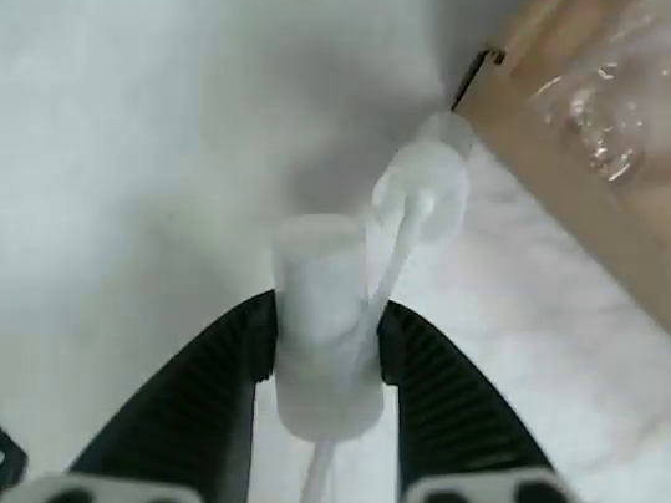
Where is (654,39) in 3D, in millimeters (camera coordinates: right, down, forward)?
(106, -71, 185)

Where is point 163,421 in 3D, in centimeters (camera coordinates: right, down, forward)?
(-2.8, 2.8, 9.4)

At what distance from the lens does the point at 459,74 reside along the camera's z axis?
19.1 centimetres

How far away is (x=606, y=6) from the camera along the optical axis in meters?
0.186

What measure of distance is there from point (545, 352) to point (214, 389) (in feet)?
0.393

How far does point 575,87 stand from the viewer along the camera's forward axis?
186mm

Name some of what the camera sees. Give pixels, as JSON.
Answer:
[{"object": "cardboard box", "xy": [586, 192]}]

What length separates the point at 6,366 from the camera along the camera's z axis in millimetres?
185

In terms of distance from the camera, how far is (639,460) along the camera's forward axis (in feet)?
0.581

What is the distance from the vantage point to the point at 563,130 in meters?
0.185

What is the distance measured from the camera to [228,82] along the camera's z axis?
190mm

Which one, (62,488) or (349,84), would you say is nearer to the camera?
(62,488)

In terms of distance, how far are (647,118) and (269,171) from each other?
0.417ft

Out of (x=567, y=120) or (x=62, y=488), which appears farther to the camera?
(x=567, y=120)

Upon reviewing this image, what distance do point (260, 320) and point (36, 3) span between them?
0.480ft

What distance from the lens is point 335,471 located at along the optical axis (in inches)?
7.20

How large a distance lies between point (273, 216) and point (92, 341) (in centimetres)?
7.2
